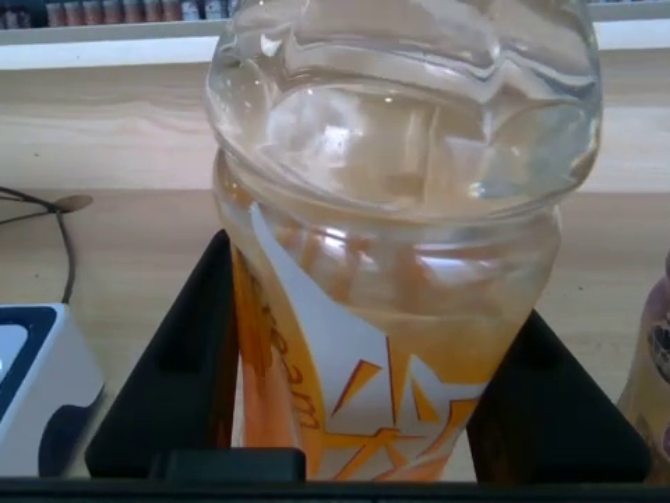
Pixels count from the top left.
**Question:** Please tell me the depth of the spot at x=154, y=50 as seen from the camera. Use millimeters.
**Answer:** Approx. 354 mm

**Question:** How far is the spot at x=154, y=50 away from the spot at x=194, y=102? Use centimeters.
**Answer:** Approx. 12 cm

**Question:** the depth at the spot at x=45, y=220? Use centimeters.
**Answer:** Approx. 49 cm

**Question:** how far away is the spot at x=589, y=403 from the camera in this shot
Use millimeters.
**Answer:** Approx. 76 mm

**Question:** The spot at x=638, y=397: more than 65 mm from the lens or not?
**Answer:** Yep

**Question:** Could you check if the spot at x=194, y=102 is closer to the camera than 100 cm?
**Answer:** Yep

